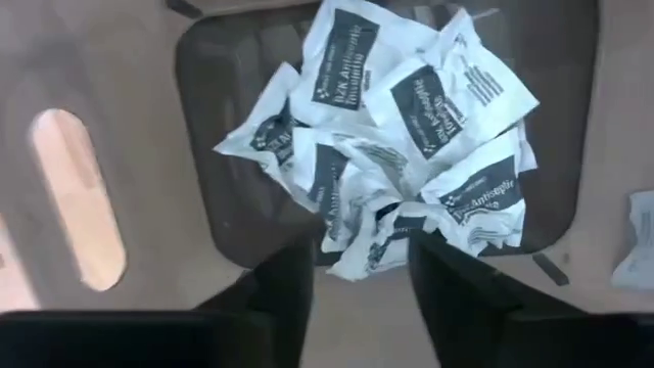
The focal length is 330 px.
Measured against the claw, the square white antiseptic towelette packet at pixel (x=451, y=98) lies right.
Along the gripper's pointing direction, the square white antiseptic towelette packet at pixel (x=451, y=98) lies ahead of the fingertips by 33 millimetres.
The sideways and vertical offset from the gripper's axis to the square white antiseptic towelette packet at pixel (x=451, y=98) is 36 millimetres to the right and 43 millimetres up.
